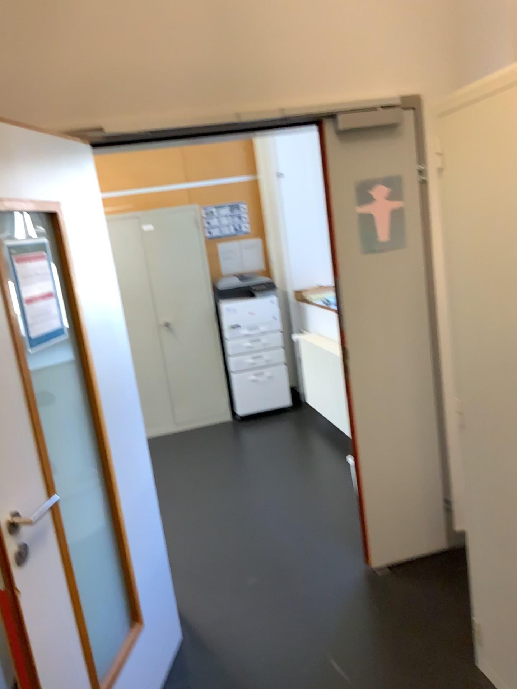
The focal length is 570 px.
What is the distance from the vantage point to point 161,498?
11.8 feet

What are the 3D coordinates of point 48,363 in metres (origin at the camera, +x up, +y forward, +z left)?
(-0.08, 1.70, 0.62)

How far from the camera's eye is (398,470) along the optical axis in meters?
2.67

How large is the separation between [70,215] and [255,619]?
1749 mm

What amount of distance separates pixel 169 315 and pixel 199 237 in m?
0.71

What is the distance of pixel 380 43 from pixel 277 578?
2.35 meters

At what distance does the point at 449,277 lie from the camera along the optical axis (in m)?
1.72

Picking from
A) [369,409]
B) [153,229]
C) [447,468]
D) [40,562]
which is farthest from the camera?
[153,229]

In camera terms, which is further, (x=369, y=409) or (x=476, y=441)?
(x=369, y=409)

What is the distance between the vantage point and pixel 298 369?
15.3 feet

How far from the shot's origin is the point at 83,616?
67.5 inches

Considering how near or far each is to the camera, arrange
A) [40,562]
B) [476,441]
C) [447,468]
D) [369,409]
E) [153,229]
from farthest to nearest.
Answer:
[153,229] → [447,468] → [369,409] → [476,441] → [40,562]

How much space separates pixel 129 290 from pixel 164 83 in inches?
110

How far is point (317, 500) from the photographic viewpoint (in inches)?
131

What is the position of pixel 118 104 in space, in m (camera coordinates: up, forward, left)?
(0.85, 2.10, 0.51)

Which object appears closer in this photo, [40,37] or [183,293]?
[40,37]

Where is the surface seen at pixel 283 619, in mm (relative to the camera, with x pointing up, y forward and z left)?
(-1156, 2355, -104)

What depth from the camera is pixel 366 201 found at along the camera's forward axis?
94.2 inches

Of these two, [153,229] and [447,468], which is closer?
[447,468]

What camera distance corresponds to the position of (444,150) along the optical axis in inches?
63.7

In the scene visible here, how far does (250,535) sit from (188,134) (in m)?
2.03

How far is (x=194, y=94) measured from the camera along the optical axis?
2.17m

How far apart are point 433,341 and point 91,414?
1.54 meters
